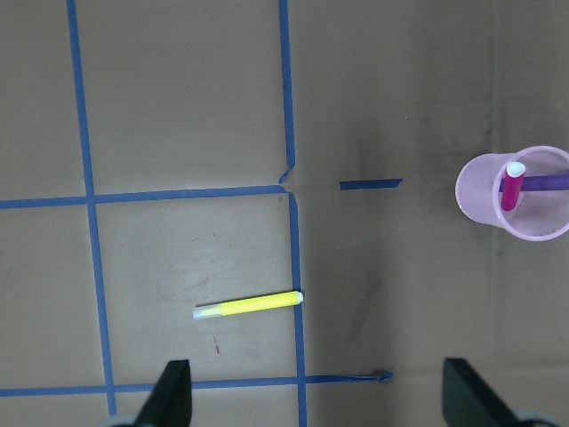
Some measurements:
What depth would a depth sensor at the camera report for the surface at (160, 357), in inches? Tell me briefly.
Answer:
The depth of the surface at (160, 357) is 20.1 inches.
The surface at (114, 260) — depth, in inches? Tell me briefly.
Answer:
The surface at (114, 260) sits 19.6 inches from the camera.
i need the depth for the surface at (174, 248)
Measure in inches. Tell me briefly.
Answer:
The distance from the camera to the surface at (174, 248) is 19.6 inches.
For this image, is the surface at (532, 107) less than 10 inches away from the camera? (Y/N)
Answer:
N
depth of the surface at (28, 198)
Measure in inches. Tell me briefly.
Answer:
From the lens, the surface at (28, 198) is about 19.3 inches away.
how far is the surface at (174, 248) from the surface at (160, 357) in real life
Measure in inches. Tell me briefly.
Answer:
As the crow flies, the surface at (160, 357) to the surface at (174, 248) is 5.5 inches.
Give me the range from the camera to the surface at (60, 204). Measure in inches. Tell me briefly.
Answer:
Along the camera's viewing axis, the surface at (60, 204) is 19.3 inches out.
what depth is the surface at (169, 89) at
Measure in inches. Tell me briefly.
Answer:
The estimated depth of the surface at (169, 89) from the camera is 18.8 inches.
